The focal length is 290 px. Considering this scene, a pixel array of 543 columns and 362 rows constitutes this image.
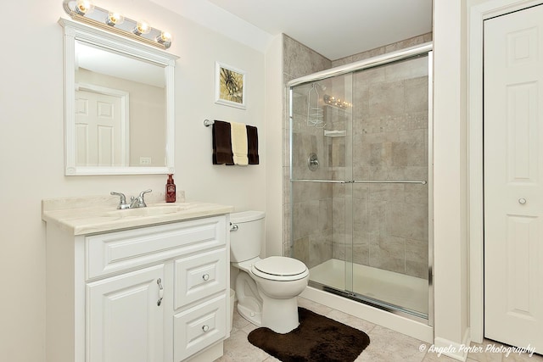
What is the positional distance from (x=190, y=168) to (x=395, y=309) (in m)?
1.78

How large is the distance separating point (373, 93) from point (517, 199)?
124 centimetres

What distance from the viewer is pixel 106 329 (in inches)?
49.0

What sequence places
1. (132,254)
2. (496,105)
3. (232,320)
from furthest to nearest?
(232,320) > (496,105) > (132,254)

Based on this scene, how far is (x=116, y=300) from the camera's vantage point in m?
1.28

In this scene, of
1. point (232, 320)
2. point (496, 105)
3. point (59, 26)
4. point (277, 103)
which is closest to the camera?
point (59, 26)

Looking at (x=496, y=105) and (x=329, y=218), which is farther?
(x=329, y=218)

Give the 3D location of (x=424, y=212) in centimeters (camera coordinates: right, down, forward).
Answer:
(117, 24, 225)

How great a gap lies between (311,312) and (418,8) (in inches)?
97.5

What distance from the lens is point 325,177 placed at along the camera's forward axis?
107 inches

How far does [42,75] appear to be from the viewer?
151 cm

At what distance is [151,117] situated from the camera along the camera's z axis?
1.94m

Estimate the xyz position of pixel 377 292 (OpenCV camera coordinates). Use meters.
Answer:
(0.87, 0.91, 2.41)

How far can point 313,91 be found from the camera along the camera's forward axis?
8.70 ft

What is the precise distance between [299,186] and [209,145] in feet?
3.08

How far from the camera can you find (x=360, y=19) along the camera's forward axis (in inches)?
93.9

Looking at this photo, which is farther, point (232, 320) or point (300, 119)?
point (300, 119)

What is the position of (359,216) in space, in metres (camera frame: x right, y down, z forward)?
(0.86, 0.35, 2.88)

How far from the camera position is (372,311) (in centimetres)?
215

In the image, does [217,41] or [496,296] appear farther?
[217,41]

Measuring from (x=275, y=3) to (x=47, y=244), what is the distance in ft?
6.97

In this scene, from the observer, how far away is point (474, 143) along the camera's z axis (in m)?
1.88

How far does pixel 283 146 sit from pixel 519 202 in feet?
5.57
